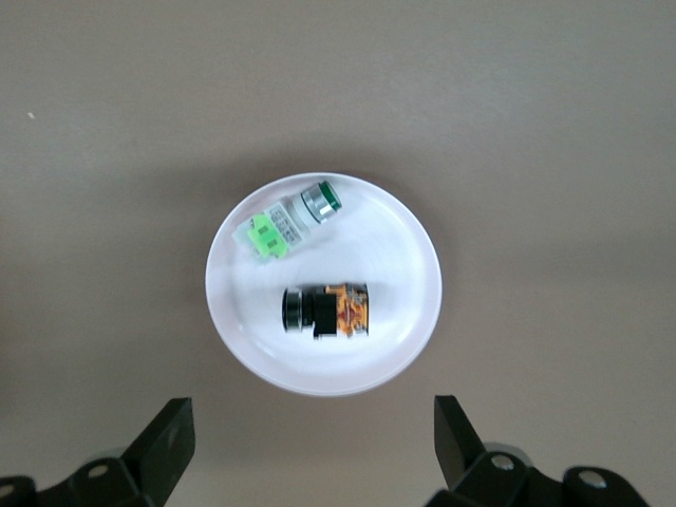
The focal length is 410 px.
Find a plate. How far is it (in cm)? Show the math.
Pixel: (374, 243)
Endpoints: (206, 284), (442, 284)
Span in pixels = 442 - 206 = 236 px
Real span ≈ 18.5 cm
Distance from the camera = focal length * real span / span in pixels = 410 * 18.5 / 236 = 32.1 cm
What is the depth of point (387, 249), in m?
0.323
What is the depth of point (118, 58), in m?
0.296
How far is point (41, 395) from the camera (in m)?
0.380
